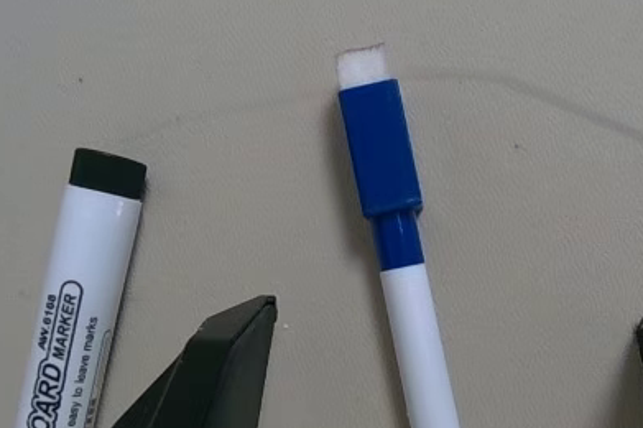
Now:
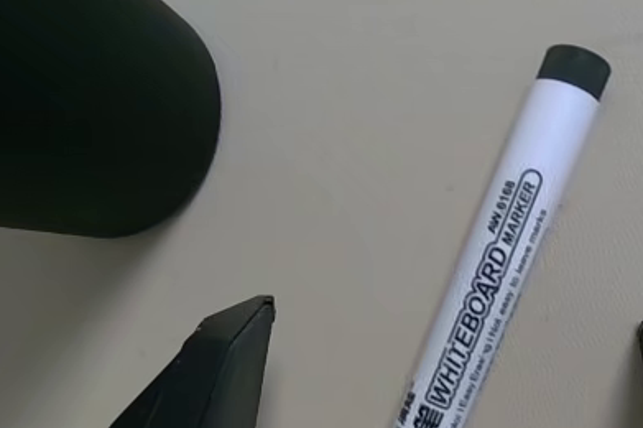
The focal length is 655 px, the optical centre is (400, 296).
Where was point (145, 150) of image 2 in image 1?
out of view
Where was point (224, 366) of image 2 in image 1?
on the gripper
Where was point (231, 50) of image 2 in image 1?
out of view
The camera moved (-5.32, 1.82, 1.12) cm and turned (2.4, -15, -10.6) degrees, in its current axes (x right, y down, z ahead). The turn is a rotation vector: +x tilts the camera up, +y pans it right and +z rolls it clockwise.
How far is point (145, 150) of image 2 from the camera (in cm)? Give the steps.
Same point in image 1: out of view, so can't triangulate
Depth ≈ 14.1 cm
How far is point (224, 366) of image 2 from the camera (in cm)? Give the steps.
Same point in image 1: it moves with the camera, so can't triangulate
Depth ≈ 9.6 cm
